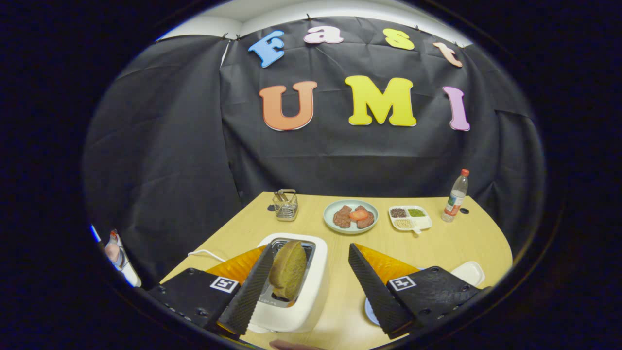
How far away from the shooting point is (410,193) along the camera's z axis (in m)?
0.767

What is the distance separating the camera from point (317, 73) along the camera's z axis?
654mm

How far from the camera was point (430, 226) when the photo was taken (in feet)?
1.366

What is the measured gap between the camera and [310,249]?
242mm

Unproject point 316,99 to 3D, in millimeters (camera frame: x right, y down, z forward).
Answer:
(3, -468, 709)

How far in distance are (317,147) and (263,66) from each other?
2.271 ft

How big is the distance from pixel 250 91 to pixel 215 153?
1.527 ft

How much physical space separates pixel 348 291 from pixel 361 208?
0.383 metres

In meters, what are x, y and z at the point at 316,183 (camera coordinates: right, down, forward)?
(0.003, 0.027, 0.851)

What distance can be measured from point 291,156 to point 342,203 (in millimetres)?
400

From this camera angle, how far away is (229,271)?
3.09 inches

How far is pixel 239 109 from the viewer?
73.8 centimetres

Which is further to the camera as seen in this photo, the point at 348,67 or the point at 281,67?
the point at 281,67

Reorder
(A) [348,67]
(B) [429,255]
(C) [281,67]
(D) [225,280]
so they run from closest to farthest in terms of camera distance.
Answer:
(D) [225,280], (B) [429,255], (A) [348,67], (C) [281,67]

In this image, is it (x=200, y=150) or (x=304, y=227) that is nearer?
(x=304, y=227)

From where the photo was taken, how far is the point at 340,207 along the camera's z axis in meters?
0.617

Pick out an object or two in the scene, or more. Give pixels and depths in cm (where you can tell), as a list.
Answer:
- plate (351, 216): 54.5 cm
- counter (476, 237)
- toaster (301, 296)
- bread (288, 271): 14.9 cm

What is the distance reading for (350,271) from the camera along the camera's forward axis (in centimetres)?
32.3
